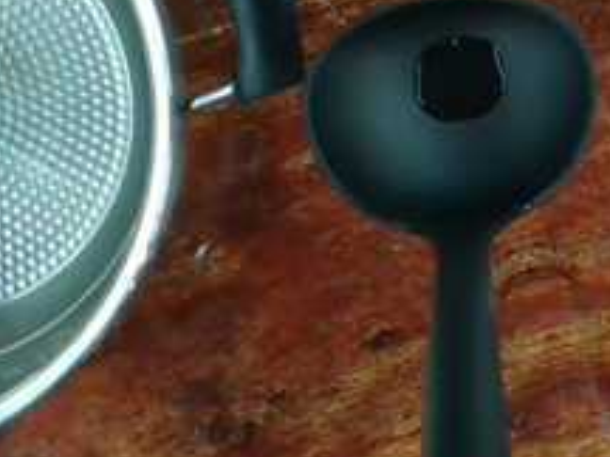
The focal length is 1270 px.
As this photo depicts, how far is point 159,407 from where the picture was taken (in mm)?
623

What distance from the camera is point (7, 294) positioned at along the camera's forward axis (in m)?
0.613

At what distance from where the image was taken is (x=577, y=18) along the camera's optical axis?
56.0cm

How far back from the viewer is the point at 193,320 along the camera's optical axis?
615 mm

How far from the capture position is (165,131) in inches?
19.73

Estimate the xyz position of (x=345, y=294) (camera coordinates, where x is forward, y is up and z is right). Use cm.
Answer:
(59.9, -3.1, 1.9)

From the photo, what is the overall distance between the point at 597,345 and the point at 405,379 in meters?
0.091

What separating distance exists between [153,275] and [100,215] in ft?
0.129

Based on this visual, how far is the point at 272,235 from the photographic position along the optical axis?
60.2 cm

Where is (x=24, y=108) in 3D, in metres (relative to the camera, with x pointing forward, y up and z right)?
(0.602, 0.055, -0.126)

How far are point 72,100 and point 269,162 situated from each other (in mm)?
93

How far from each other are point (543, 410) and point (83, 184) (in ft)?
0.771

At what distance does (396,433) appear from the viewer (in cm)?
60.2

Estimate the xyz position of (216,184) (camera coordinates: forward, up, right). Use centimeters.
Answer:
(60.5, 2.1, -4.1)

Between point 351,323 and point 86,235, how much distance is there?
12.7cm

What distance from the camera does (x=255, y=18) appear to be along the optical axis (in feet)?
1.581

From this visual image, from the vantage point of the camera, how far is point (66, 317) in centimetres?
57.5
